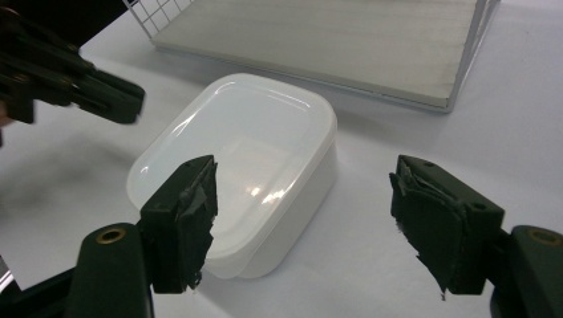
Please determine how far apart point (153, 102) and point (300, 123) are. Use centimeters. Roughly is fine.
About 24 centimeters
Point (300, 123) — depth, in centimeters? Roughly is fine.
About 18 centimeters
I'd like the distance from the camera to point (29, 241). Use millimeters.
About 271 millimeters
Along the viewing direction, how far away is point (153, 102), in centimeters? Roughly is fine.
About 34 centimeters
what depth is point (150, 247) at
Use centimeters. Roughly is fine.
About 7 centimeters
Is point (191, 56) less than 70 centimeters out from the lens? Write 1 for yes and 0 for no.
1
